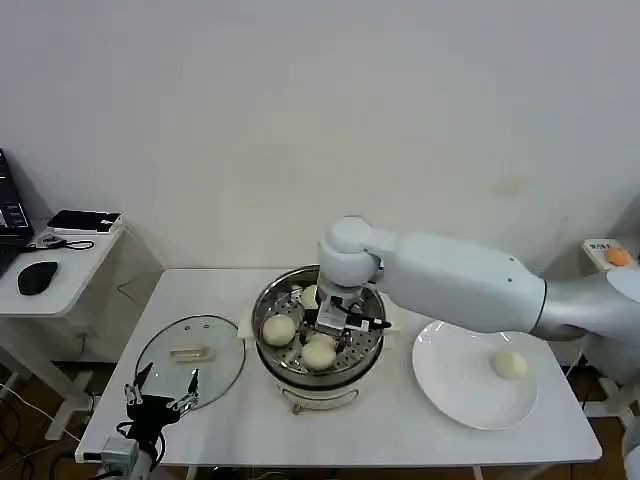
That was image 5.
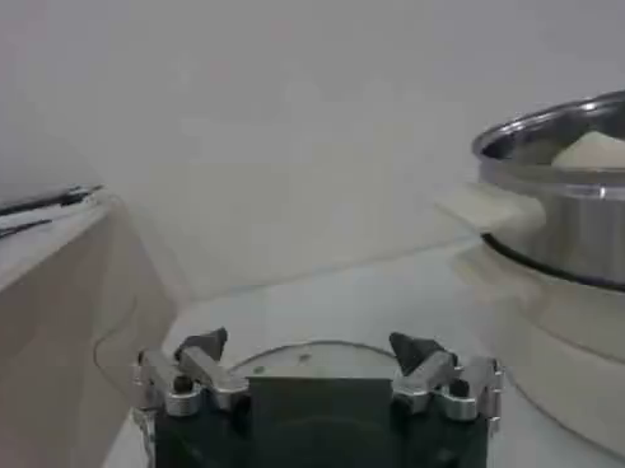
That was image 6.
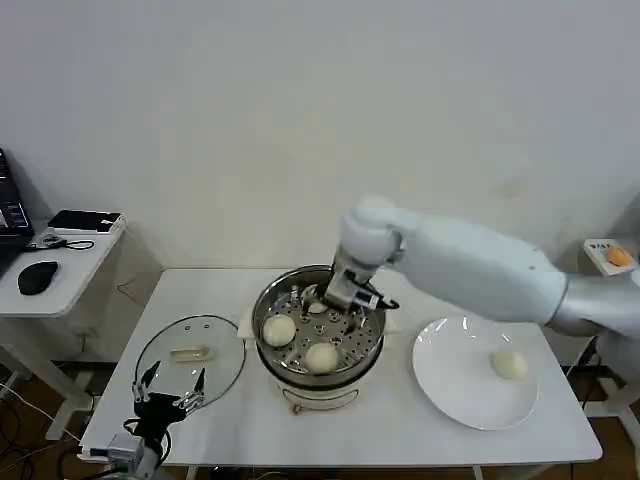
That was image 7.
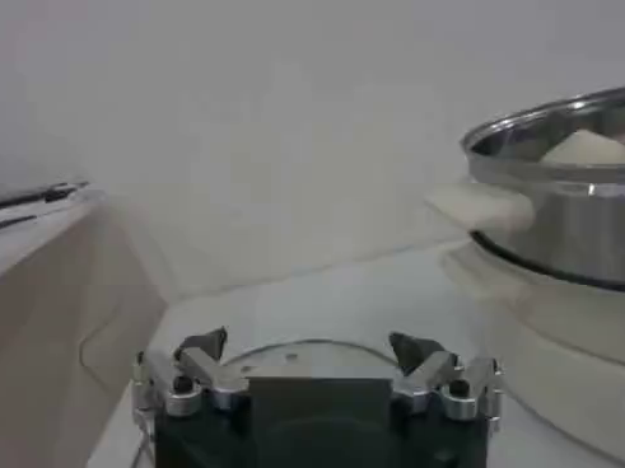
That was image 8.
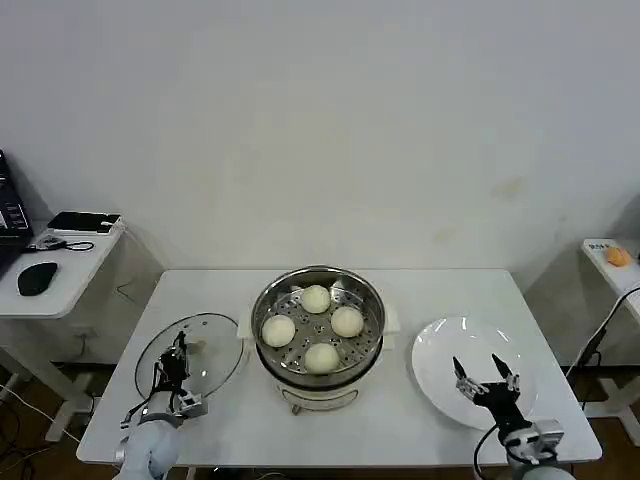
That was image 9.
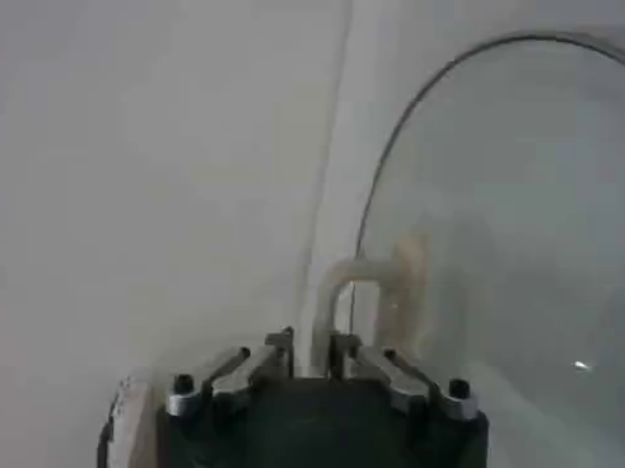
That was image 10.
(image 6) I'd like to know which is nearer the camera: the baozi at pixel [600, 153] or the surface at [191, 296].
That's the baozi at pixel [600, 153].
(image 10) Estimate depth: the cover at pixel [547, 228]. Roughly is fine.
That's 0.19 meters.
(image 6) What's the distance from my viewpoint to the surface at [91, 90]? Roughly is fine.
About 0.60 meters.
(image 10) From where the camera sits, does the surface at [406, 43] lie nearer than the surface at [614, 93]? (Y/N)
N.
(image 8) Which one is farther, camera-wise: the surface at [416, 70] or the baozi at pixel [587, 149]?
I'd go with the surface at [416, 70].
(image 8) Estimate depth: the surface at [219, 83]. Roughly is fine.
Close to 0.60 meters.
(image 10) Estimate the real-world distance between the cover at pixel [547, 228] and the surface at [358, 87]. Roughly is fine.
The distance is about 0.30 meters.
